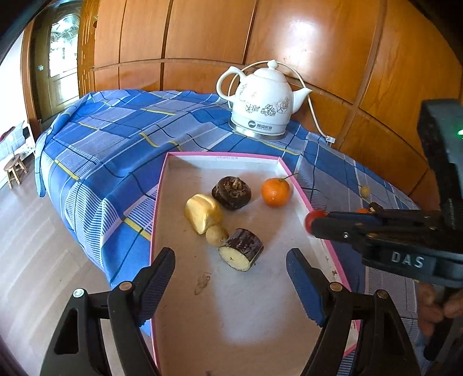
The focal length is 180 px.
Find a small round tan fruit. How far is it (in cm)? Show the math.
Position in the image: (216, 234)
Endpoints: (209, 243), (222, 227)
Apparent size = sqrt((222 - 209)**2 + (243 - 227)**2) = 21 px
Actual size ~ 2.1 cm
Depth = focal length * actual size / apparent size = 180 * 2.1 / 21 = 18.0 cm
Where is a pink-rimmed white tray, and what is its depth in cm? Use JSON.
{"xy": [246, 324], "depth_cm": 13.2}
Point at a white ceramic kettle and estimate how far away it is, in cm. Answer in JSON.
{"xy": [264, 101], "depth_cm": 33.2}
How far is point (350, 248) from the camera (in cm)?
19.5
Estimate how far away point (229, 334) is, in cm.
12.3
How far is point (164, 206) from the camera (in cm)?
20.2
